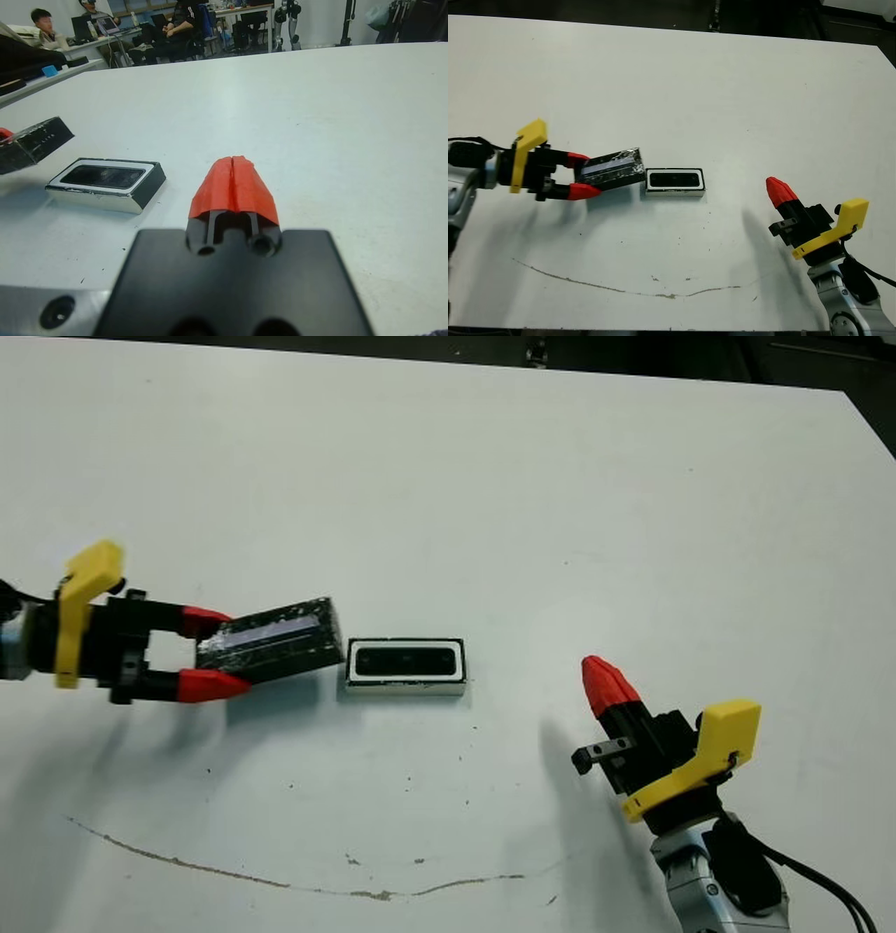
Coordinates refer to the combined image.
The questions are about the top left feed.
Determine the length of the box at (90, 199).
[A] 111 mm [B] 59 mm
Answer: A
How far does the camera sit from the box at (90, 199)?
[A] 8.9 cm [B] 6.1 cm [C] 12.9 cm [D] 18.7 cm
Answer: D
